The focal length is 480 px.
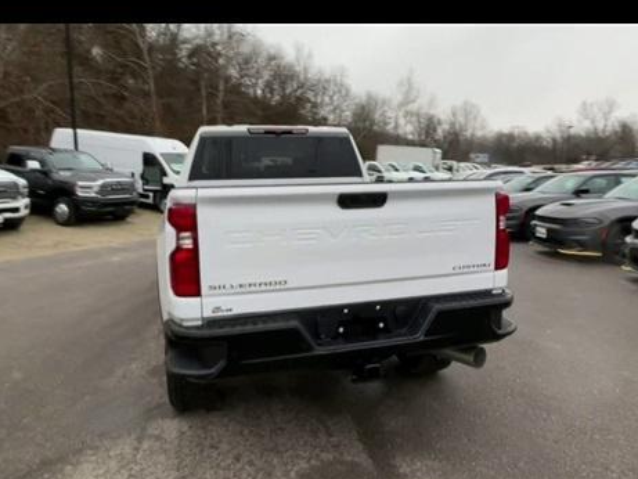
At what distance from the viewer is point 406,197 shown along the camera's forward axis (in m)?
2.74

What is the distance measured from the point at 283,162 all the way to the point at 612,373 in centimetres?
350

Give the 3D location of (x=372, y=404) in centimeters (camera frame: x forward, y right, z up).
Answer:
(344, 39, -121)

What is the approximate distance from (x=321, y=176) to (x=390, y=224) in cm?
229

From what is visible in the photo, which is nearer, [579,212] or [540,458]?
[540,458]

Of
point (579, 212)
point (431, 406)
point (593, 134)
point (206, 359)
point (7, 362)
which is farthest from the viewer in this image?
point (593, 134)

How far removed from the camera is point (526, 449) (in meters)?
2.83

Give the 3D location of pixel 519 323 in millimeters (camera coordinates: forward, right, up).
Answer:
(5250, 2225, -929)

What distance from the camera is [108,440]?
3.04m

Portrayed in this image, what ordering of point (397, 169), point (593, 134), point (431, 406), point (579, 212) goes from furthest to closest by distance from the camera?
point (593, 134) > point (397, 169) > point (579, 212) > point (431, 406)

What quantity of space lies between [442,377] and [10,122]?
27.9 metres

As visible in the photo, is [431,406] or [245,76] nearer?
[431,406]

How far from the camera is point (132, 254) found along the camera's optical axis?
9.97 m

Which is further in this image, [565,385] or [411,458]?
[565,385]

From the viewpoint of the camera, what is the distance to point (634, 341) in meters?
4.65

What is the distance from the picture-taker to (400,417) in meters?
3.26

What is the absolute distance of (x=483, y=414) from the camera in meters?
3.27

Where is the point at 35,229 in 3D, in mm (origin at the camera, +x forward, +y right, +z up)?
(12256, -7054, 240)

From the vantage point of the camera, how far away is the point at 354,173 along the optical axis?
5036 mm

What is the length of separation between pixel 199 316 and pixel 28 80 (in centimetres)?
3003

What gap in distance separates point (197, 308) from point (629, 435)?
9.22 feet

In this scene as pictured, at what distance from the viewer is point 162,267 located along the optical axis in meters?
2.99

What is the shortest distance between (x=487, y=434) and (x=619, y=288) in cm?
484
